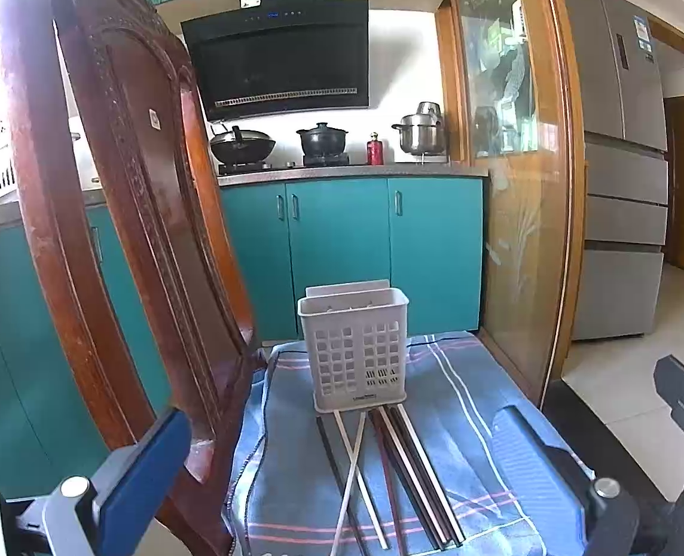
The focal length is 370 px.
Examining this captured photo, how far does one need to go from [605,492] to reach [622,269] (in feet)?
6.148

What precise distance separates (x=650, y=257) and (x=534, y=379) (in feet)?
3.473

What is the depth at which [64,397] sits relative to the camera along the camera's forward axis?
2.036ft

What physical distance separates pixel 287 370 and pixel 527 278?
3.247 ft

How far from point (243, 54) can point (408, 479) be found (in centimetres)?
191.2

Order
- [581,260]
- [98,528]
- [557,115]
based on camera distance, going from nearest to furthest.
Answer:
[98,528], [557,115], [581,260]

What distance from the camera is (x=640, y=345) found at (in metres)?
1.434

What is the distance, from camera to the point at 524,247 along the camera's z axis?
4.024 feet

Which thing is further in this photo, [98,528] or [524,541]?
[524,541]

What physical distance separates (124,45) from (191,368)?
0.339 m

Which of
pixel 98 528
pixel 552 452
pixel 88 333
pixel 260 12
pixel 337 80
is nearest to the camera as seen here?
pixel 98 528

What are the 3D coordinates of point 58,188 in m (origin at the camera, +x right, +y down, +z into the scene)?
(-0.166, -0.057, 0.165)

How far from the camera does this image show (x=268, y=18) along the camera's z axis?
4.659 ft

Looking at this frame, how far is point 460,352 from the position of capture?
610mm

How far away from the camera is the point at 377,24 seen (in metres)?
1.796

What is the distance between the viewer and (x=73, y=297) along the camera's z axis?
170 millimetres

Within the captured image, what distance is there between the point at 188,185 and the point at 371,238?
118.0 centimetres

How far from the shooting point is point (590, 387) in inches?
46.74

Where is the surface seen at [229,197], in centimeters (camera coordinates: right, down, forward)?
(-47.7, -35.1, 150.1)

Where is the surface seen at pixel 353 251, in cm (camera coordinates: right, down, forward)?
(4.9, -11.3, 157.3)

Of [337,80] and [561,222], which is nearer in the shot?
[561,222]

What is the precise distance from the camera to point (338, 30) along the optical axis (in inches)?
59.21

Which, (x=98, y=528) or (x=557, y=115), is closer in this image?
(x=98, y=528)
